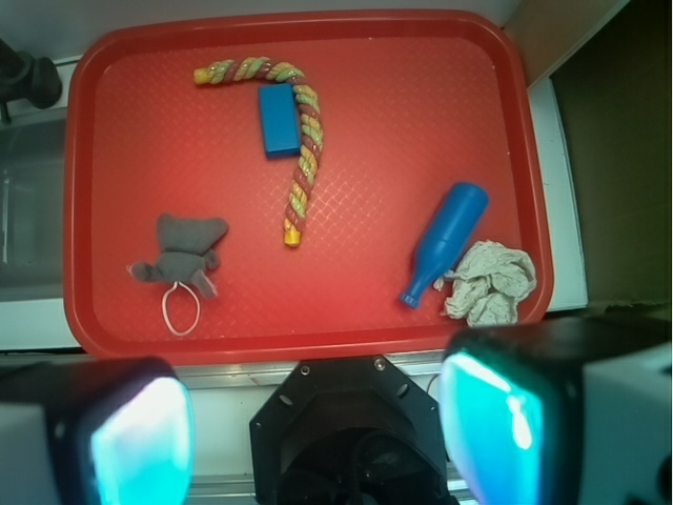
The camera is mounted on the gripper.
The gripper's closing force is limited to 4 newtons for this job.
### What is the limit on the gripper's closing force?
4 newtons

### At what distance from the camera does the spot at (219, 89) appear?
Roughly 308 millimeters from the viewpoint.

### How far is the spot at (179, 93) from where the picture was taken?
I'd say 307 millimeters.

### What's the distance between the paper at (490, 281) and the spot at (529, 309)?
Just about 41 millimeters.

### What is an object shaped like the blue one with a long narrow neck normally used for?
Holding drinks or other liquids

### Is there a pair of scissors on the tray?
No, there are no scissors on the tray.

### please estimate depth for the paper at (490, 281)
Looks like 269 millimeters.

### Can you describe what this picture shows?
A red tray seen from above holds a twisted candy-cane-like stick, a blue block, a grey soft toy with a white loop, a blue bottle and a crumpled piece of paper, with parts of a gripper at the bottom edge.

